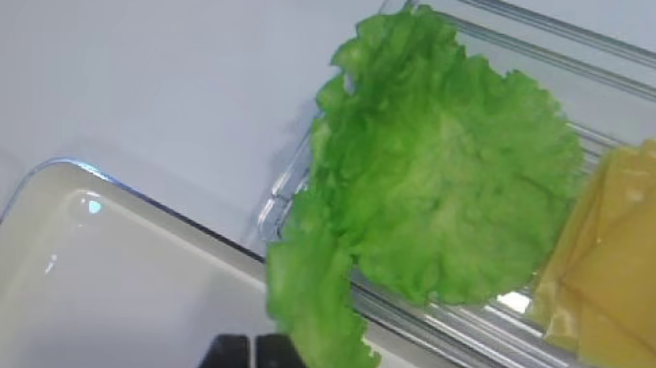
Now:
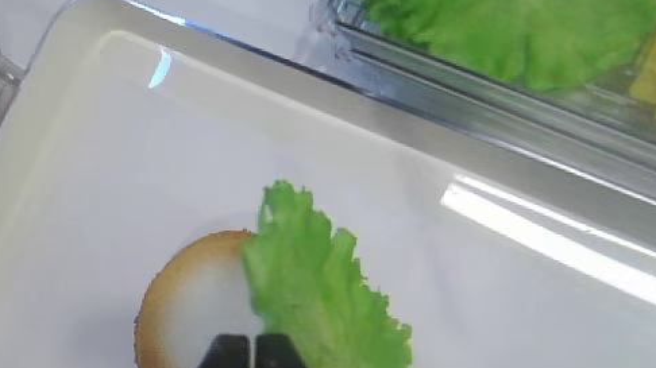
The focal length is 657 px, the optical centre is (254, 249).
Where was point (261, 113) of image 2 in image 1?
[213, 279]
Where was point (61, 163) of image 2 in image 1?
[24, 307]
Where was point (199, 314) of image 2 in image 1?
out of view
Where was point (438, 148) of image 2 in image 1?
[367, 331]
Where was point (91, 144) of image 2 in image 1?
[54, 292]
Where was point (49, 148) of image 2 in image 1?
[13, 292]
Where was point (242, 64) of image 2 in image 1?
[198, 235]
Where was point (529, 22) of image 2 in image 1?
[442, 243]
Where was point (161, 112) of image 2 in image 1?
[122, 268]
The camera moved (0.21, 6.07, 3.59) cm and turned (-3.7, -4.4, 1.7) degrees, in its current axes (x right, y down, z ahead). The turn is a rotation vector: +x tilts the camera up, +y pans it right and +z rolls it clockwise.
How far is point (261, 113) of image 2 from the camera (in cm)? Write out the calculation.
Same point in image 1: (213, 279)
Lens distortion: small
With the camera's turn undone = (213, 279) rotated by (3.7, 4.4, -1.7) degrees = (264, 237)
Parallax in y = 237 − 113 = 124 px
Pixels from centre = 237 − 249 = -12 px
Depth = (focal length × move down − pixels from centre × move ahead) / parallax = (657 × 6.07 − (-12) × 3.59) / 124 = (3987.99 − (-43.08)) / 124 = 4031.07 / 124 = 32.5 cm
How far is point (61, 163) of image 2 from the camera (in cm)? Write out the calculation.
Same point in image 1: (24, 307)
Lens distortion: small
With the camera's turn undone = (24, 307) rotated by (3.7, 4.4, -1.7) degrees = (81, 269)
Parallax in y = 269 − 163 = 106 px
Pixels from centre = 269 − 249 = 20 px
Depth = (focal length × move down − pixels from centre × move ahead) / parallax = (657 × 6.07 − 20 × 3.59) / 106 = (3987.99 − 71.8) / 106 = 3916.19 / 106 = 36.9 cm
